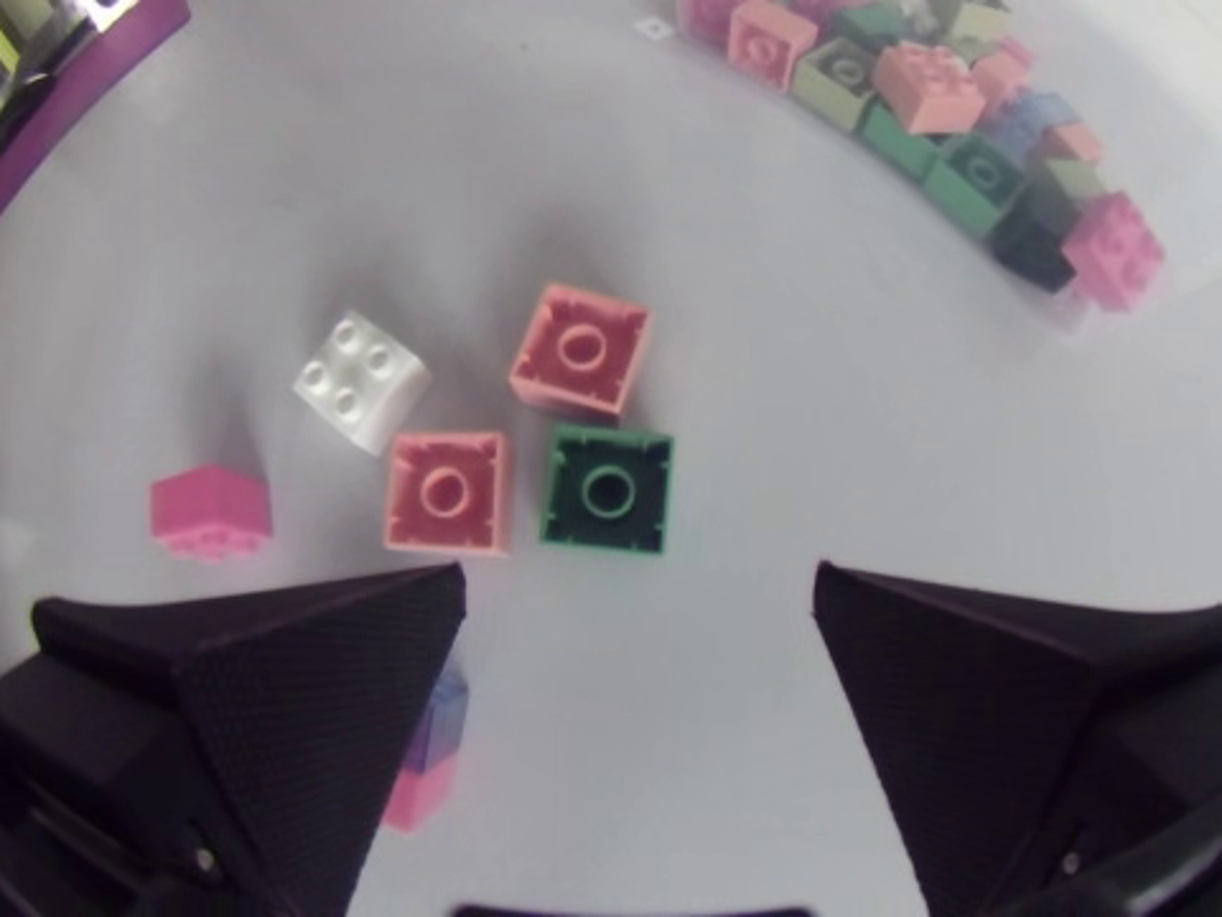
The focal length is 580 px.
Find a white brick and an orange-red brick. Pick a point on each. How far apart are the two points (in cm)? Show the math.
White brick: at (355, 375), depth ≈ 15.6 cm
Orange-red brick: at (581, 350), depth ≈ 16.1 cm
Gap across the image ≈ 6.9 cm
Depth gap = 16.1 − 15.6 = 0.5 cm
Total distance = √(gap across the image² + depth gap²) = √(6.9² + 0.5²) = 6.9 cm
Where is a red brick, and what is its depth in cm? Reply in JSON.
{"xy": [210, 510], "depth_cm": 13.1}
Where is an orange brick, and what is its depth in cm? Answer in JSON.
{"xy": [446, 490], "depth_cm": 14.9}
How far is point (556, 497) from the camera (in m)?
0.15
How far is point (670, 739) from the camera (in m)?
0.15
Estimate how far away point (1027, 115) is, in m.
0.18
